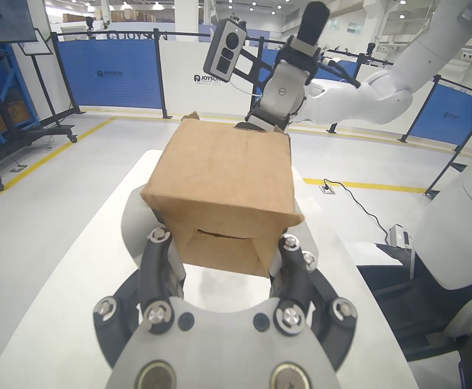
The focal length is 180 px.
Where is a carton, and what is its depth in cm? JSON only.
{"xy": [225, 173], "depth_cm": 9.5}
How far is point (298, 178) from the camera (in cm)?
64.3
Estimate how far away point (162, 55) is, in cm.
242.2
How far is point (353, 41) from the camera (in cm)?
396.6
